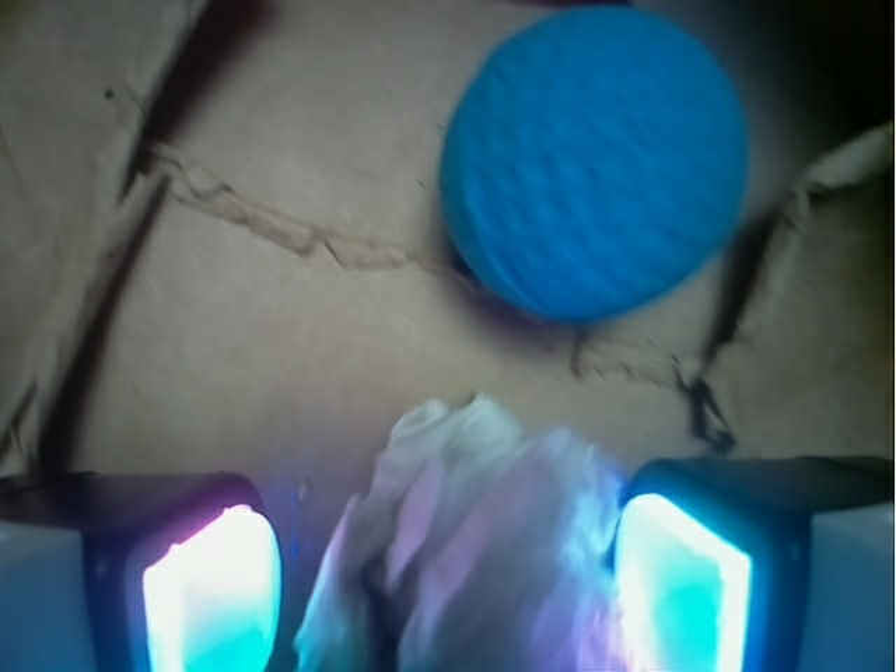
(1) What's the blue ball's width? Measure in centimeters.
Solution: 3.8 centimeters
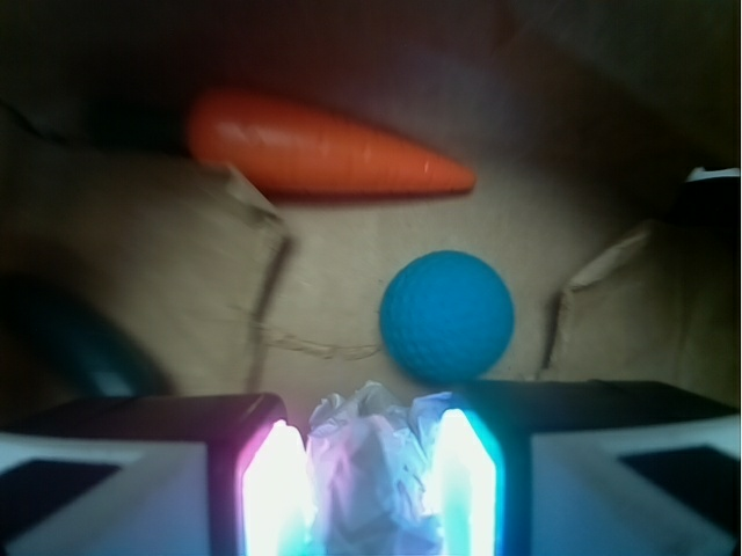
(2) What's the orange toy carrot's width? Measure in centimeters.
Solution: 2.6 centimeters
